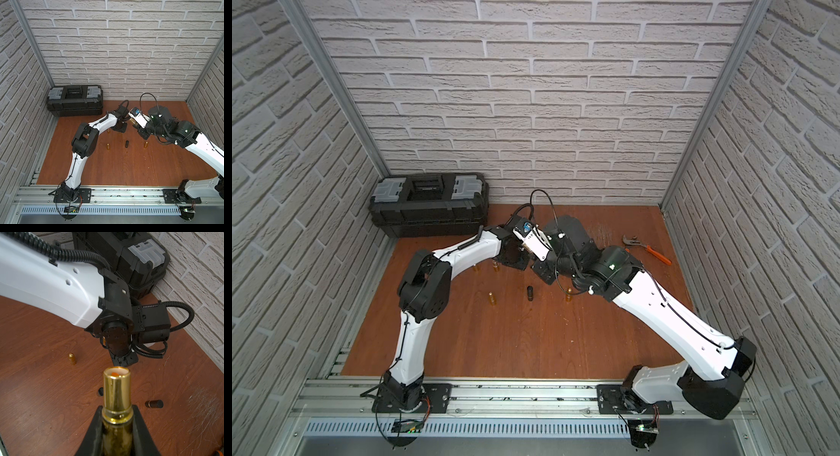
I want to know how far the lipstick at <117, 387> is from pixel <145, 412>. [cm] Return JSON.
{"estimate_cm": 39.7}
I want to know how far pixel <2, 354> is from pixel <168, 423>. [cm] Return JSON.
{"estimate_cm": 55.8}
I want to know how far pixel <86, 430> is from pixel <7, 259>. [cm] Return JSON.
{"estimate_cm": 38.7}
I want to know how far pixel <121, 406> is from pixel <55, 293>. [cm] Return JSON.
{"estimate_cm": 11.4}
